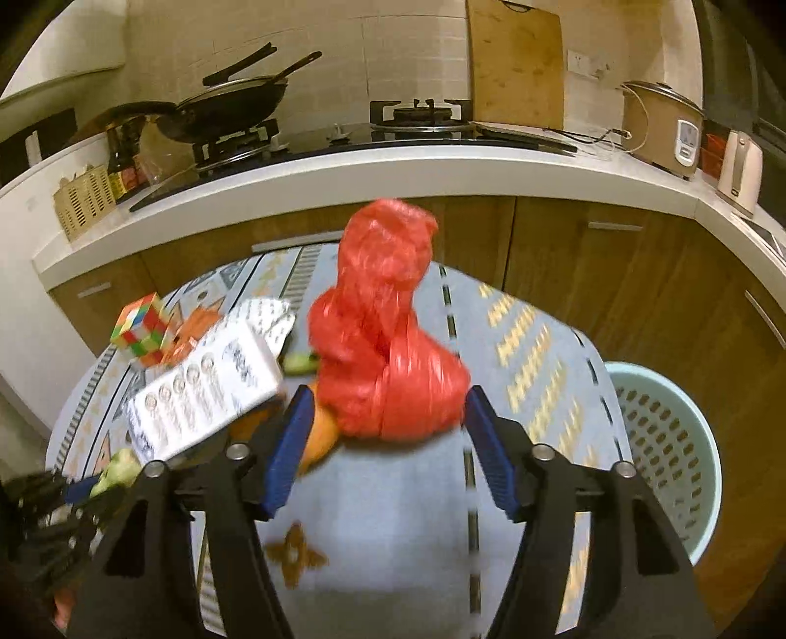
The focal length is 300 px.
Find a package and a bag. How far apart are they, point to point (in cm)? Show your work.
Package: at (227, 376), depth: about 16.1 cm
Bag: at (388, 382), depth: about 15.5 cm
Offset across the image: about 9.7 cm
Depth offset = 16.1 - 15.5 = 0.6 cm
Straight-line distance = sqrt(offset across the image^2 + depth offset^2) = sqrt(9.7^2 + 0.6^2) = 9.7 cm
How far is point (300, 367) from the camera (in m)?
0.224
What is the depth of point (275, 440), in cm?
8.0
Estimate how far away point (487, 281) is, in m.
0.461
